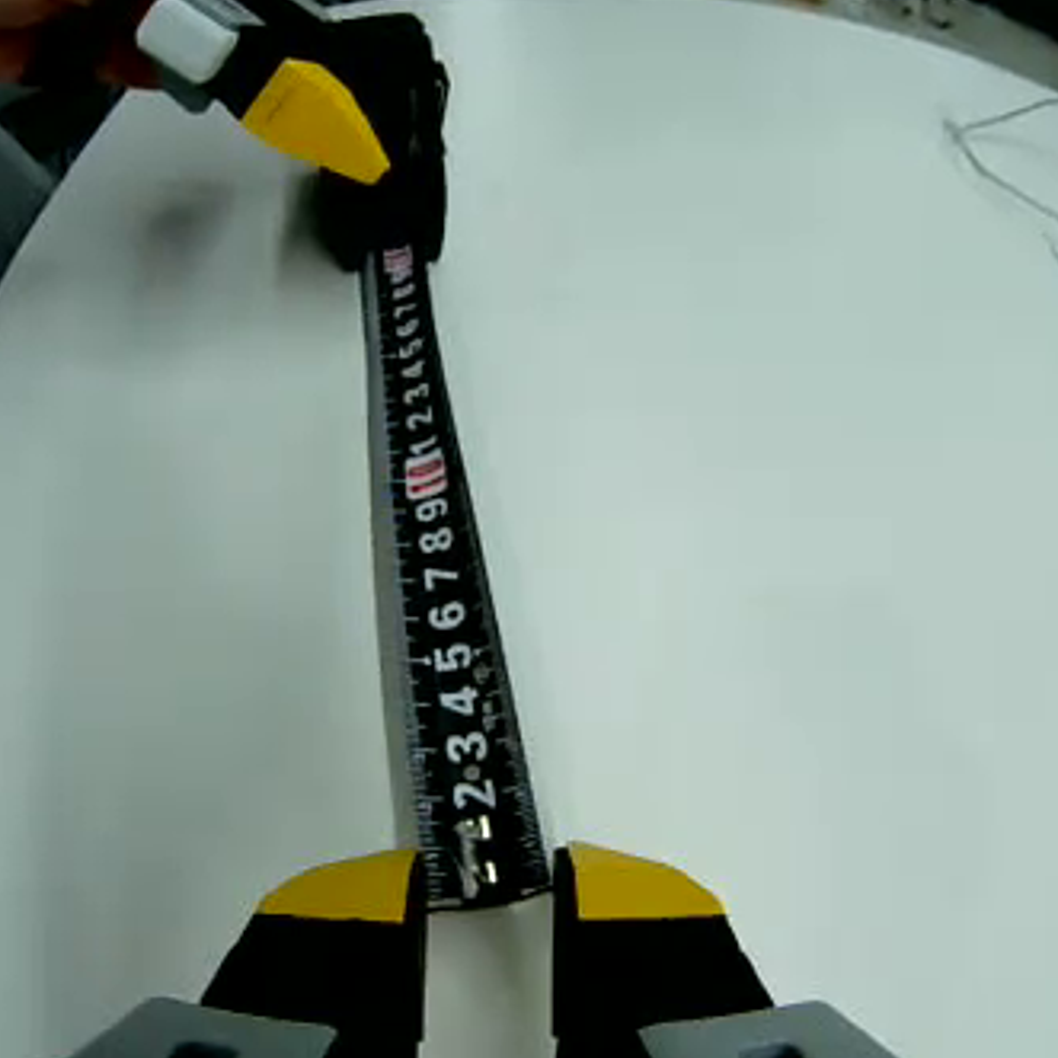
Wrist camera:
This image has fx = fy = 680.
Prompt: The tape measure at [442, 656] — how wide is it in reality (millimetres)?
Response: 26 millimetres

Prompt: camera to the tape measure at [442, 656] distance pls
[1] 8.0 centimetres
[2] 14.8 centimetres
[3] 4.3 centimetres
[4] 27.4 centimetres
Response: [2]

